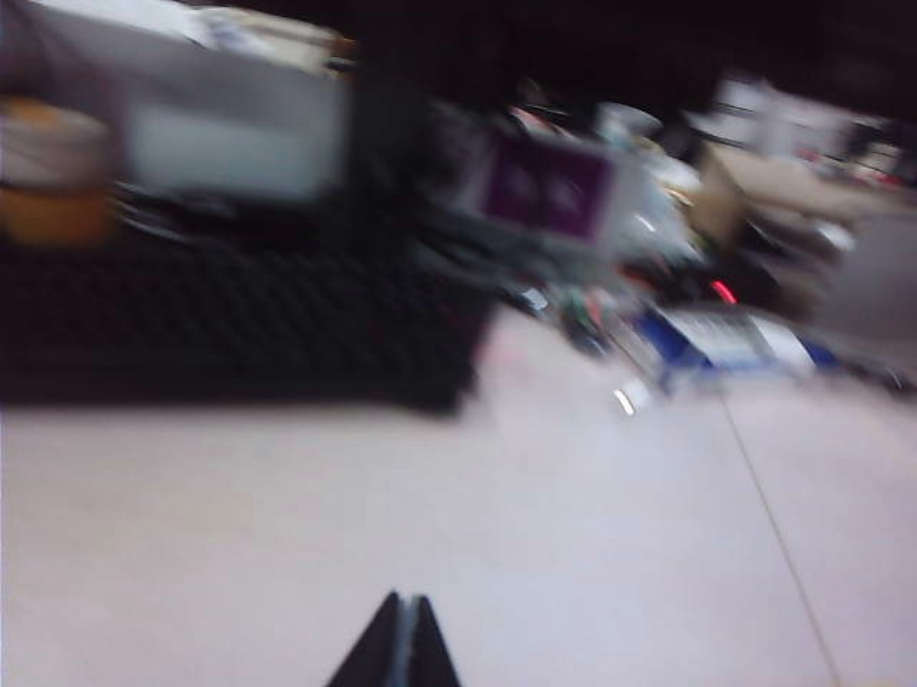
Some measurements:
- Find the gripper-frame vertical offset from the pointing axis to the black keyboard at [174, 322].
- 11.6 cm down.
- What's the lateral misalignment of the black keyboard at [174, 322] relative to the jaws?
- 18.9 cm to the left.
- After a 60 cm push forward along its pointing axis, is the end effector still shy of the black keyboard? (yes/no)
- No.
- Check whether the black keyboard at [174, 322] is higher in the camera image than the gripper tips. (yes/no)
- Yes.
